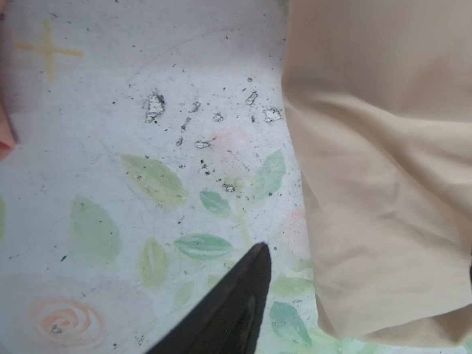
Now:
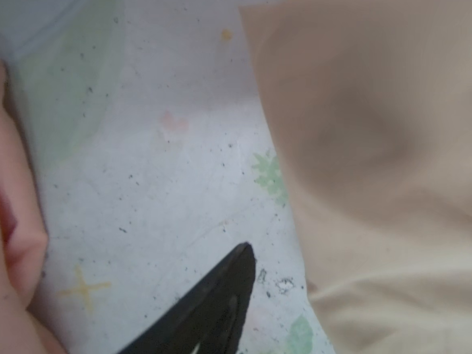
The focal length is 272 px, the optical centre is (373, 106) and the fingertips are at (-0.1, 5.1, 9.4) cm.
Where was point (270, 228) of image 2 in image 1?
[274, 52]
